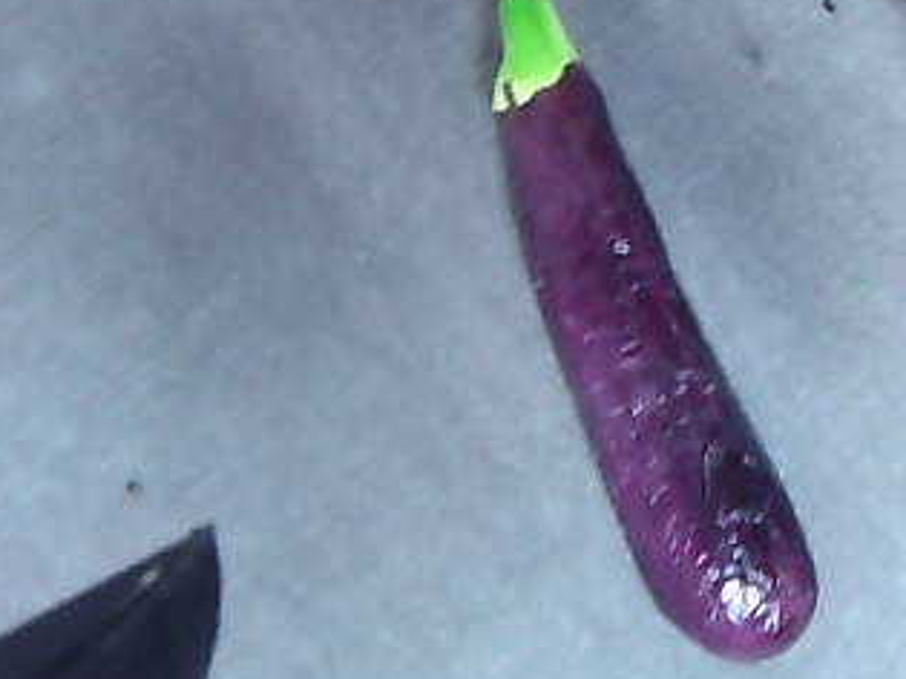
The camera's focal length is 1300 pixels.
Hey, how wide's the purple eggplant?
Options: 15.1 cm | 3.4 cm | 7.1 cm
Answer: 3.4 cm
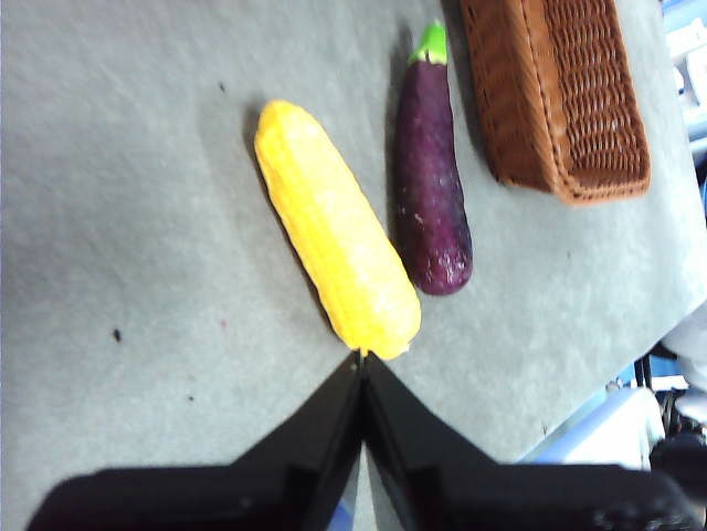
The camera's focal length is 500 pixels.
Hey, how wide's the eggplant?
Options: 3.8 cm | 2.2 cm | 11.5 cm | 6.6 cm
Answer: 3.8 cm
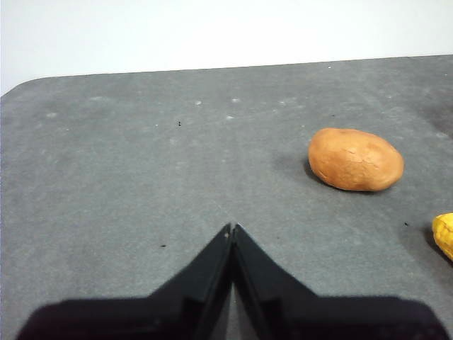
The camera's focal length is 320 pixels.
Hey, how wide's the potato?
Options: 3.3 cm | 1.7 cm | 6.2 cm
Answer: 6.2 cm
